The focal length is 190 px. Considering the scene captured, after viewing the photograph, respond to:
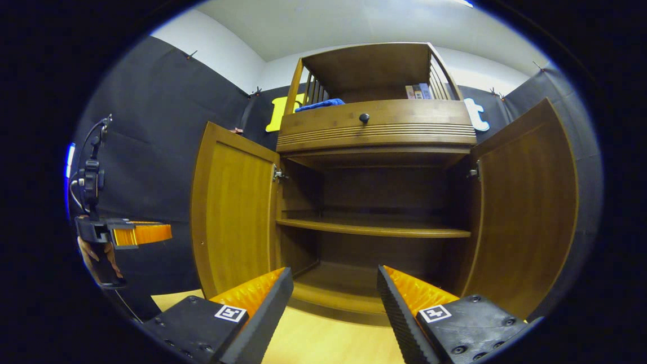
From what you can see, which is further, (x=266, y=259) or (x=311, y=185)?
(x=311, y=185)

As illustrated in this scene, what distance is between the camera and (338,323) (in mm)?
408

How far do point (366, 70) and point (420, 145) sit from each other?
0.631 meters

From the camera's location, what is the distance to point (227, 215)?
38.0cm

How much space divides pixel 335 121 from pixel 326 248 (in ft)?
2.110

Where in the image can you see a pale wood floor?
[322,354]

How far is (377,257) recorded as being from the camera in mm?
711

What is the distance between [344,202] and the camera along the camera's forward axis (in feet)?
2.613

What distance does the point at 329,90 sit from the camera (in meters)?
0.941

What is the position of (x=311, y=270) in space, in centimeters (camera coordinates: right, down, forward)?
(-5.8, 44.3, 71.4)

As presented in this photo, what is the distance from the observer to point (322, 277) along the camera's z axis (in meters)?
0.645

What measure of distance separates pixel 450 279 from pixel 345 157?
0.533 m

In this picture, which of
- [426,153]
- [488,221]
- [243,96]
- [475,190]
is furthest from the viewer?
[243,96]

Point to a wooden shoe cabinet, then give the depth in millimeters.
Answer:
(376, 128), 428 millimeters

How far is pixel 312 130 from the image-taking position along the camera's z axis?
1.671 feet

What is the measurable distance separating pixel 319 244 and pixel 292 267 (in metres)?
0.246

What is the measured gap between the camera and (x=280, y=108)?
3.690 ft

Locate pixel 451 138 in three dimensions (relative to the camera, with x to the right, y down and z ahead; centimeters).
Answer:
(29.9, -12.1, 33.9)

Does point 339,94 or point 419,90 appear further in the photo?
point 339,94
